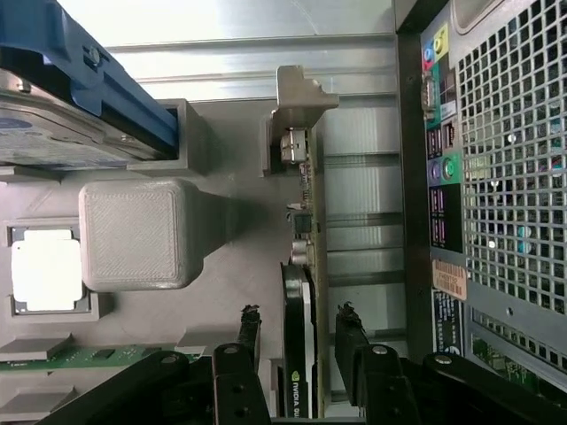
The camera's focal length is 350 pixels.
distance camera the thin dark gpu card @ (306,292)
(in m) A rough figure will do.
~0.15 m
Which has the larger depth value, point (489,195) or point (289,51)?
point (289,51)
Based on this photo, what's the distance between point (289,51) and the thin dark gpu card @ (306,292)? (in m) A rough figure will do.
~0.16 m
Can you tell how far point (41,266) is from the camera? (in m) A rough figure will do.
~0.21 m
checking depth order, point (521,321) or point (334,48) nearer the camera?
point (521,321)
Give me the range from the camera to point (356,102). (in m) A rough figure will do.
~0.23 m
